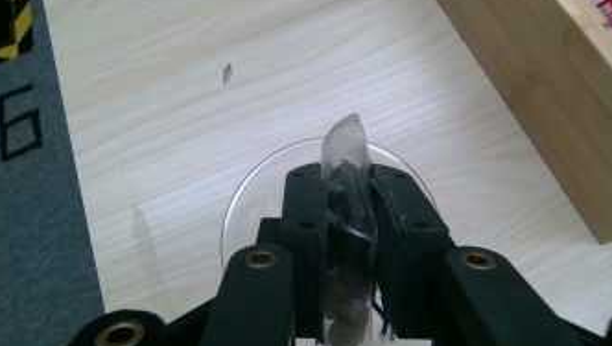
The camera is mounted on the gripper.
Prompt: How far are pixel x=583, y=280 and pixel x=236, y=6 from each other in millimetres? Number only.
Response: 274

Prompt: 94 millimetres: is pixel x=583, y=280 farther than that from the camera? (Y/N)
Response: Y

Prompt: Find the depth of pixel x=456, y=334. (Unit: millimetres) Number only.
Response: 70

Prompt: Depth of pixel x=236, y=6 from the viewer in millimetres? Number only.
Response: 290

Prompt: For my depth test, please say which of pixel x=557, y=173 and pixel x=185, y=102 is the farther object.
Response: pixel x=185, y=102

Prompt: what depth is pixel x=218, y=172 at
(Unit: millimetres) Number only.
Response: 243

